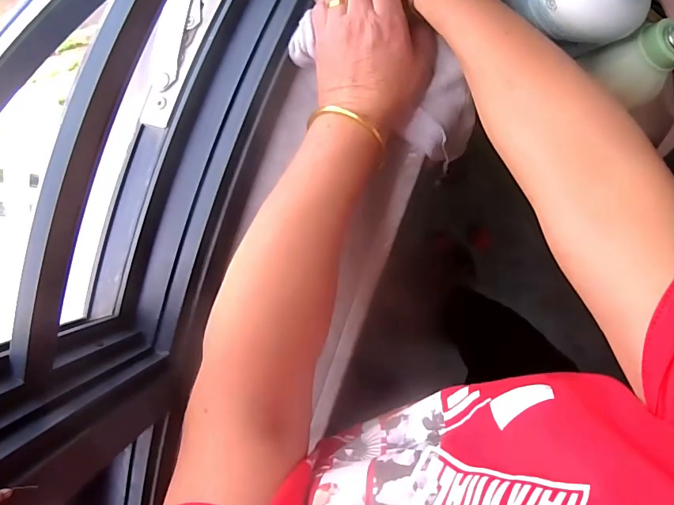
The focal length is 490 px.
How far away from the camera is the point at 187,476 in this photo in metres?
0.234

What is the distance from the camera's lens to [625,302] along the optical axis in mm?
225

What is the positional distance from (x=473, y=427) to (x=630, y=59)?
0.287 m

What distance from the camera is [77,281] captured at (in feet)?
1.311

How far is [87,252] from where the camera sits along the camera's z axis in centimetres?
39.7

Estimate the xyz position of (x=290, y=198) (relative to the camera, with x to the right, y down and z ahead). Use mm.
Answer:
(-30, -36, 319)

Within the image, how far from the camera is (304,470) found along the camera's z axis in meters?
0.258

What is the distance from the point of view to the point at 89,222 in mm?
400

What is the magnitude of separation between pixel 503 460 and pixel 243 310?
168 millimetres

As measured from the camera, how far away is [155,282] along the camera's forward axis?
381mm

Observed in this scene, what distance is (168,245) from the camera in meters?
0.380

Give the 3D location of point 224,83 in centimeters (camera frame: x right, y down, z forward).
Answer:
(-9.2, -13.7, 37.2)

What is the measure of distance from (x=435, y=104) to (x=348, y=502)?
303 millimetres

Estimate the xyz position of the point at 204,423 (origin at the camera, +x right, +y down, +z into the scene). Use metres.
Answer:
(-0.075, 0.092, 0.252)

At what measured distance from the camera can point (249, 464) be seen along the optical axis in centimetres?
23.4
